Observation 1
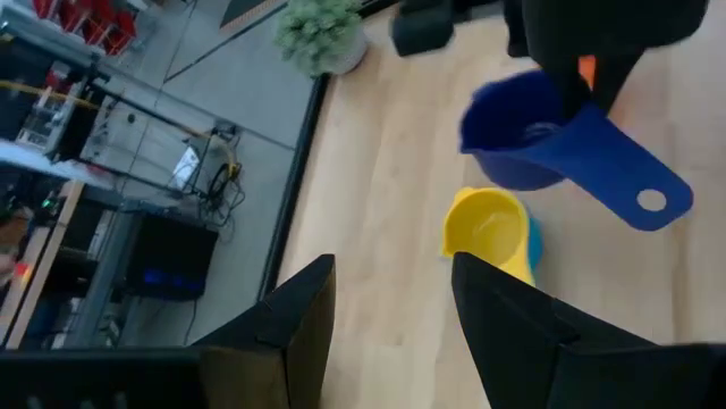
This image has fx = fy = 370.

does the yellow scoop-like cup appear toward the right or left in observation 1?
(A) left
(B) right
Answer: B
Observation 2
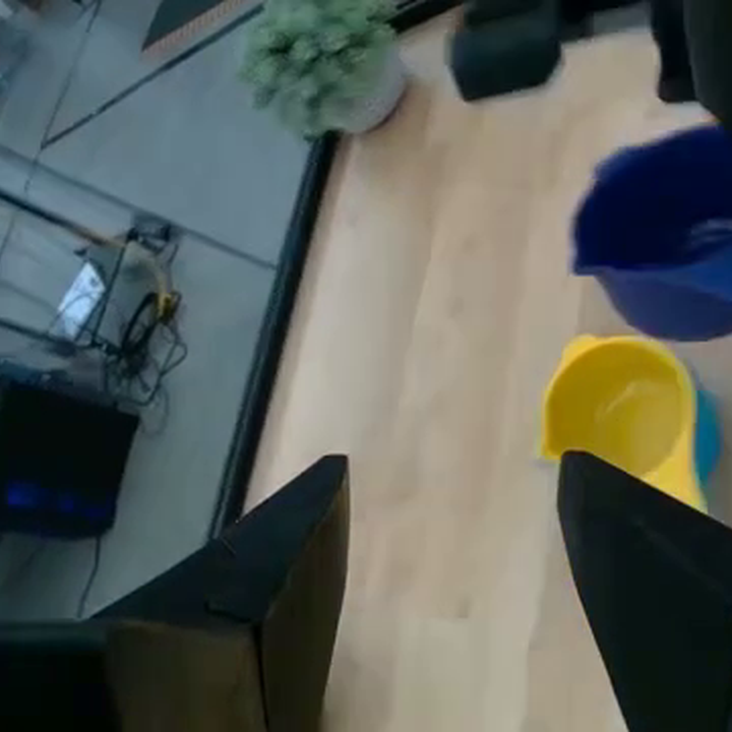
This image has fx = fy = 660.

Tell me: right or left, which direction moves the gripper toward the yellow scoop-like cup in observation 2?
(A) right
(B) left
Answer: A
